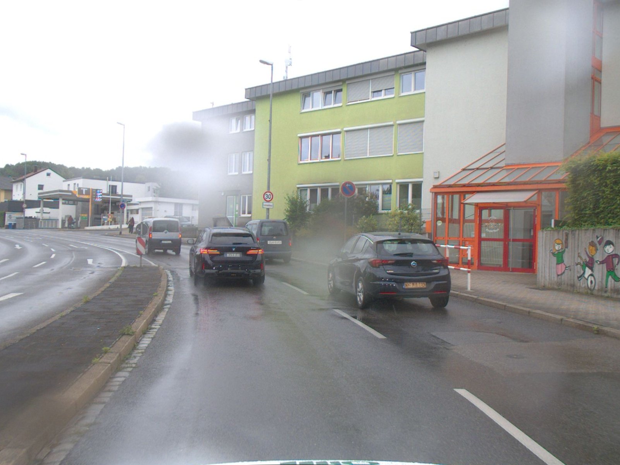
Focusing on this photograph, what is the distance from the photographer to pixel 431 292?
37.9 feet

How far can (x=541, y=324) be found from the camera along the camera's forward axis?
10.1 meters

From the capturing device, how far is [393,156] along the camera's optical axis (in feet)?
119

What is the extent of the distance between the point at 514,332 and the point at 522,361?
199 centimetres

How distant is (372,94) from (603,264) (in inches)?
993

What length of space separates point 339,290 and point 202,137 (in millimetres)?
41032

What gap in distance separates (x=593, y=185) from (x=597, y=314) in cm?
609

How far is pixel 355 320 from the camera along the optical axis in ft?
35.0

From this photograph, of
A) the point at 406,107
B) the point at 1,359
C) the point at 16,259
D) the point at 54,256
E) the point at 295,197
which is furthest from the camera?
the point at 295,197

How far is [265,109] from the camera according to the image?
44.0 meters

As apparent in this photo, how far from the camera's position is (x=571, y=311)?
35.4ft

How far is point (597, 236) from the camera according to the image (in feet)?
47.1

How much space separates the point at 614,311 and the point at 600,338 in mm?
2491

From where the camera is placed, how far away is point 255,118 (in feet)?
146

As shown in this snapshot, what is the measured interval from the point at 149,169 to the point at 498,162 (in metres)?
13.4

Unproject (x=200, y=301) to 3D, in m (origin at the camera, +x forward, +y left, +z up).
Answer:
(12.62, 2.22, -1.33)

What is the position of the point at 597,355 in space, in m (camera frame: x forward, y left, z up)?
(7.73, -3.51, -1.43)

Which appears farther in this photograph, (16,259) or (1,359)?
(16,259)

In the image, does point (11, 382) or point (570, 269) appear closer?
point (11, 382)

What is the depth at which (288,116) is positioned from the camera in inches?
1672

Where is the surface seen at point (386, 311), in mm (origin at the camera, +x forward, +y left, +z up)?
(11538, -1413, -1391)

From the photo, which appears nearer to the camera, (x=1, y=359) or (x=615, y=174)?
(x=1, y=359)

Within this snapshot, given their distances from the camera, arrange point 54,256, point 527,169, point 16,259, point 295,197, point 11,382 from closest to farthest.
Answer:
point 11,382 → point 527,169 → point 16,259 → point 54,256 → point 295,197
